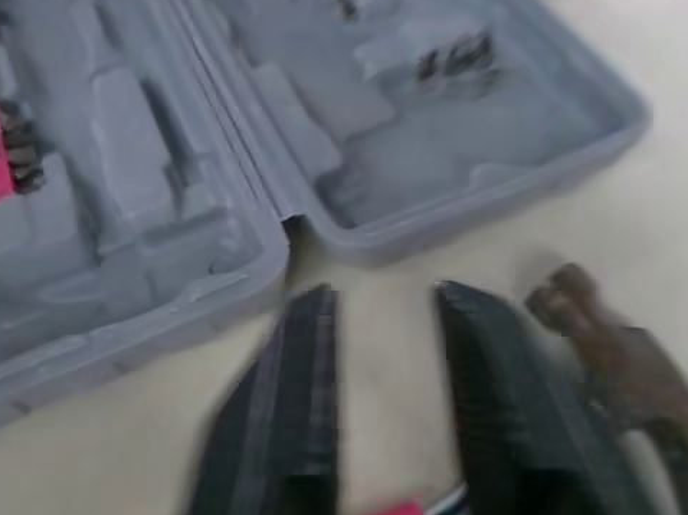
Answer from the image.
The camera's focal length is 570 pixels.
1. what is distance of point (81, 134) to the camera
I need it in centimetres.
Its depth is about 18 centimetres.
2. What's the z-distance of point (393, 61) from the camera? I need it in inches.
It's about 8 inches away.
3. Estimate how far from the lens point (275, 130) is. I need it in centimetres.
Approximately 18 centimetres.
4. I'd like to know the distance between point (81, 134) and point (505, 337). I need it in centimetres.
They're about 16 centimetres apart.
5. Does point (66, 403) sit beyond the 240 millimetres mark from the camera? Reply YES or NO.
NO
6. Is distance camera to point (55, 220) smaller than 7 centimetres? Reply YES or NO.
NO
